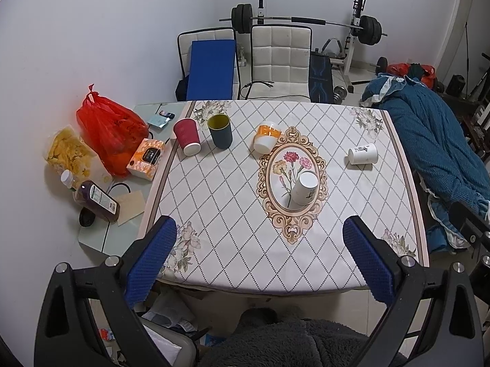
- How wide is the white cup, for grasping purposes? Tell me briefly.
- Somewhere near 2.4 inches.
- How far into the scene is the white cup, counting from the camera? Tell me briefly.
- The depth is 20.8 inches.
